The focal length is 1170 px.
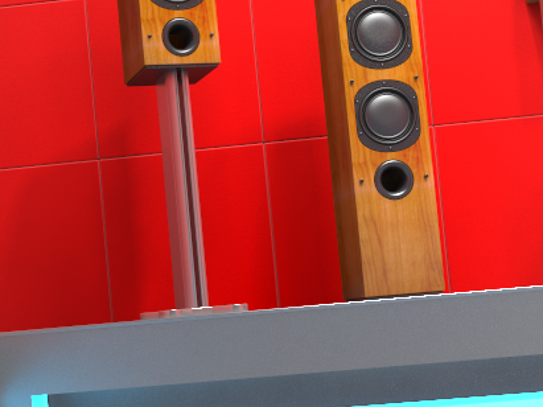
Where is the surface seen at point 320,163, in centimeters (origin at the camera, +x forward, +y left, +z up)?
(352, -14, 12)

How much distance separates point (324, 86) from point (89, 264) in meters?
0.90

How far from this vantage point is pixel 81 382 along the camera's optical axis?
8.78ft

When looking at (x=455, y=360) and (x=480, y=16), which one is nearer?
(x=455, y=360)

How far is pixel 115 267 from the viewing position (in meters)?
3.49

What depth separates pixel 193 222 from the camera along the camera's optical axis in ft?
9.87

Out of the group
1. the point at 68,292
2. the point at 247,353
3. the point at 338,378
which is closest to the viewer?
the point at 247,353

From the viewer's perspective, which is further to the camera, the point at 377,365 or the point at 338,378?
the point at 338,378

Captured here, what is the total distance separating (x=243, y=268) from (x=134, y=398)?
2.39ft

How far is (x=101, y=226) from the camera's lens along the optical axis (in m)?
3.50

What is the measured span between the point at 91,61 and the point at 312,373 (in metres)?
1.26

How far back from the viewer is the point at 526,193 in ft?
11.5

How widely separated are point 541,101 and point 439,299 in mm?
1067

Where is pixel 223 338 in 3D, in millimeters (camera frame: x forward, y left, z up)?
(2689, 110, -312)

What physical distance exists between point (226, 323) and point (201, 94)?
105cm

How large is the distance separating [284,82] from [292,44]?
12cm

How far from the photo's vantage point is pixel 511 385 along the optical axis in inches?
113

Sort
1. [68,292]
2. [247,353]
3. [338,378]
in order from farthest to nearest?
[68,292], [338,378], [247,353]

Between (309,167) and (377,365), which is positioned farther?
(309,167)

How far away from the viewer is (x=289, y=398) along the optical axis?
287 centimetres

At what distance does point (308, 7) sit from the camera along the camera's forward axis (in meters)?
3.57

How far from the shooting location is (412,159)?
9.78ft

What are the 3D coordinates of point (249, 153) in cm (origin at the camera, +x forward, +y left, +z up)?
(352, 7, 15)
